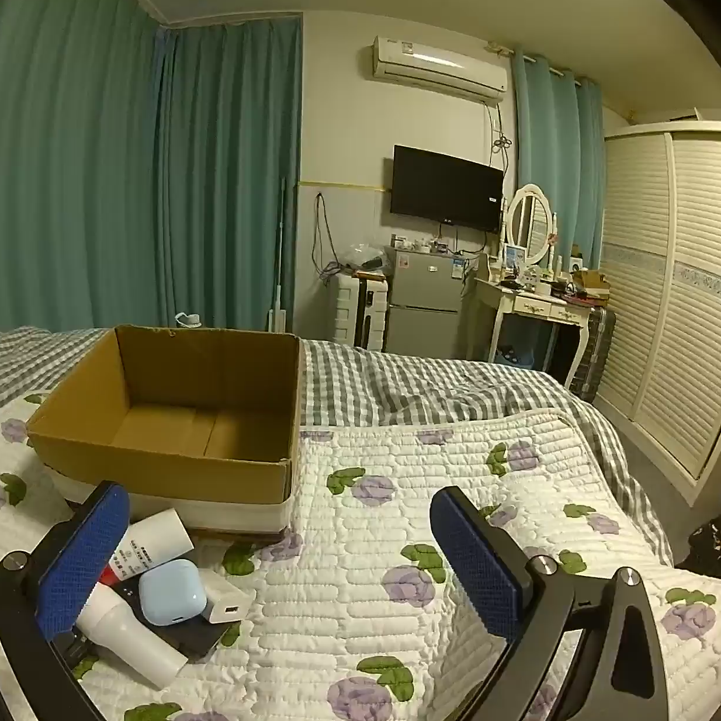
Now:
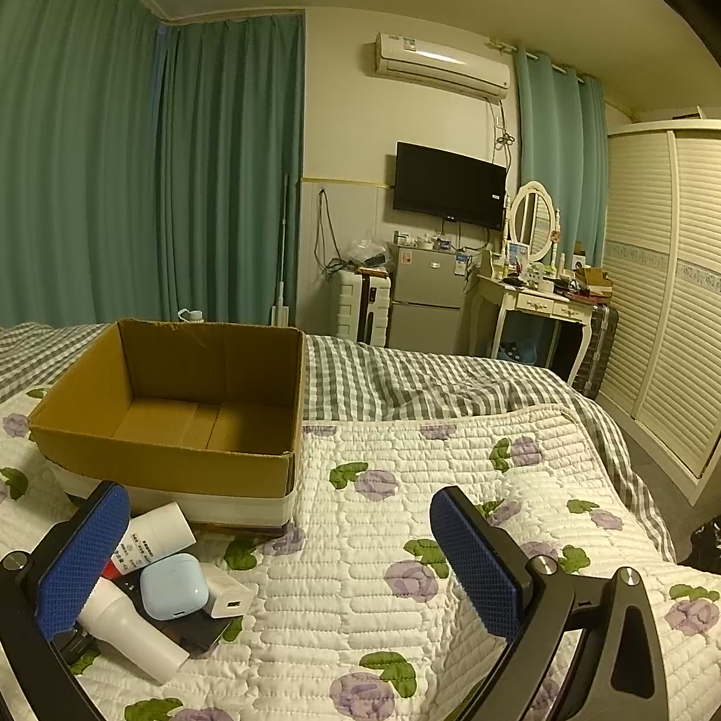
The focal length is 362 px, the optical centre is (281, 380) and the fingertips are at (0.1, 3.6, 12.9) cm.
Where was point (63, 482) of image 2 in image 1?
[62, 488]
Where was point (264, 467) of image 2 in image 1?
[261, 474]
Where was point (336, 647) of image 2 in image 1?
[334, 652]
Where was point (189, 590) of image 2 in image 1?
[187, 596]
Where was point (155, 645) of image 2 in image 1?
[153, 650]
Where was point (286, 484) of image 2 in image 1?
[283, 490]
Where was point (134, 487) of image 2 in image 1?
[133, 493]
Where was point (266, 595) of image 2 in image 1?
[263, 601]
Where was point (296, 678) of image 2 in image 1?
[294, 683]
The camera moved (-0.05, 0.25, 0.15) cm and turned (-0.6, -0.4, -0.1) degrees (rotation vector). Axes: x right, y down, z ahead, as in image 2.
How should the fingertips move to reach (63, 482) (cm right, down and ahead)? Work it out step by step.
Same point in image 1: (62, 488)
Lens distortion: too large to triangulate
Depth ~ 27.0 cm
Right of the camera ~ -19.3 cm
Down from the camera ~ 9.0 cm
Offset = (right, down, depth) - fingertips = (-19.3, 9.0, 27.0) - (0.1, 3.6, 12.9) = (-19.4, 5.4, 14.1) cm
Between the fingers? no
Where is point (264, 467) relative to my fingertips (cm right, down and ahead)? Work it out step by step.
Same point in image 1: (261, 474)
Lens distortion: small
Corrected for the turn = (261, 474) rotated by (0.6, 0.4, 0.1) degrees = (263, 470)
Shift in y = 470 - 467 = 3 px, too small to triangulate
Depth ~ 23.5 cm
Right of the camera = (x - centre x) * depth / focal length = (264 - 281) * 23.5 / 362 = -1.1 cm
Down from the camera = (y - centre y) * depth / focal length = (467 - 380) * 23.5 / 362 = 5.6 cm
Offset = (right, down, depth) - fingertips = (-1.1, 5.6, 23.5) - (0.1, 3.6, 12.9) = (-1.2, 2.0, 10.6) cm
Between the fingers? no
